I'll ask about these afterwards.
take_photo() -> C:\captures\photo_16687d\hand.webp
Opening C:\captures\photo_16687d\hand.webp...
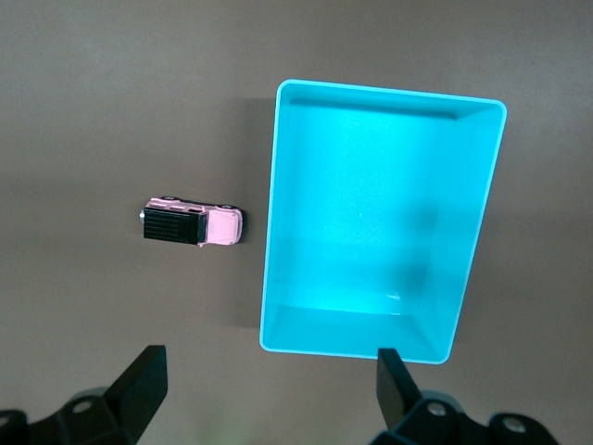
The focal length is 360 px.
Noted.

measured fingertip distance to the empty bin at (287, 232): 33.6 cm.
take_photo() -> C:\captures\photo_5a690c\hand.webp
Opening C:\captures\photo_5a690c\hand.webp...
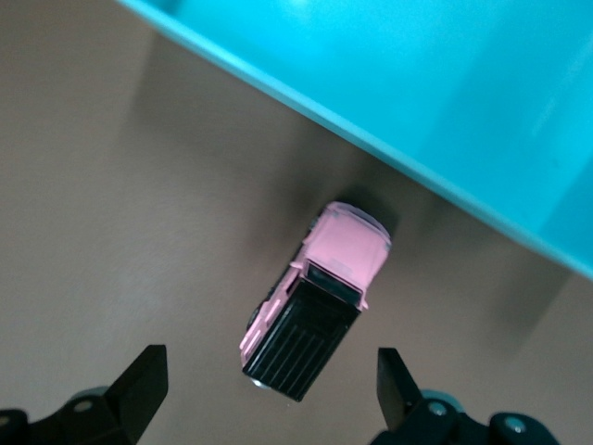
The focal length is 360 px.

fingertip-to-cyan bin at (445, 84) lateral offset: 9.9 cm right.
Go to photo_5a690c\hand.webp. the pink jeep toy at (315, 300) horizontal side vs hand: Right.
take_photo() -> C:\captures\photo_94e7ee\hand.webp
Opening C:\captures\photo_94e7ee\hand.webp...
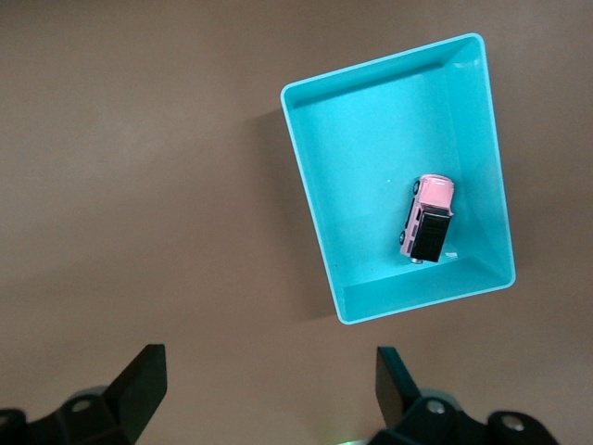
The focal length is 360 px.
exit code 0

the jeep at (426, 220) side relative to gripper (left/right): Right.
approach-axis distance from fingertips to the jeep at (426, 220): 32.7 cm.
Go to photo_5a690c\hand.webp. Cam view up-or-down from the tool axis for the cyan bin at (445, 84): Up.
